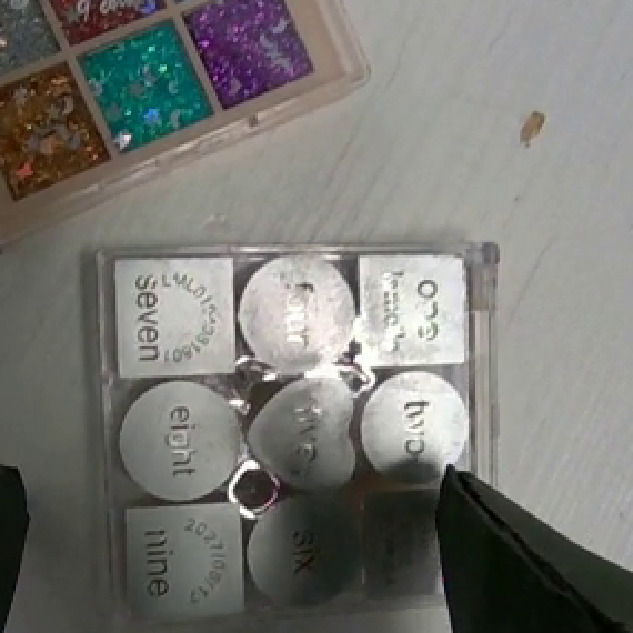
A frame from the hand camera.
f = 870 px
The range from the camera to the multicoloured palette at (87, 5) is 142 mm.
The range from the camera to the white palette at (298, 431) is 150 mm.
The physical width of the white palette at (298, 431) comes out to 71 mm.
